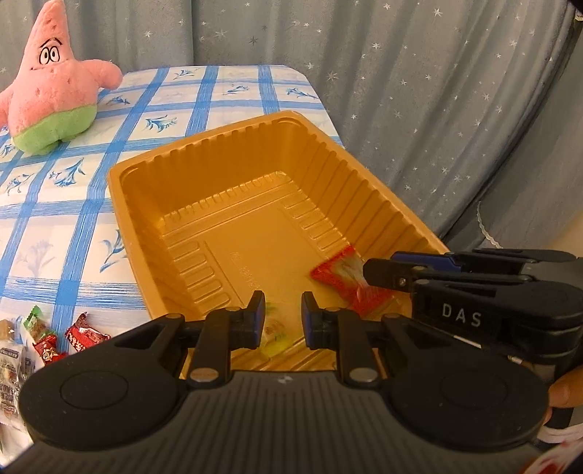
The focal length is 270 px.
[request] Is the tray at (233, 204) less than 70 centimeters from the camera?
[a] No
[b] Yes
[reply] [b] Yes
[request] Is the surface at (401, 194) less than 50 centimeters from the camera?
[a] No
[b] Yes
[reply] [a] No
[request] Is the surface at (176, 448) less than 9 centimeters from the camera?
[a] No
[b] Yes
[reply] [b] Yes
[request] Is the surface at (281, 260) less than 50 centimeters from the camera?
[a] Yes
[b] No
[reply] [a] Yes
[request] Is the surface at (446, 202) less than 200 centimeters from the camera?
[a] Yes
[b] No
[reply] [a] Yes
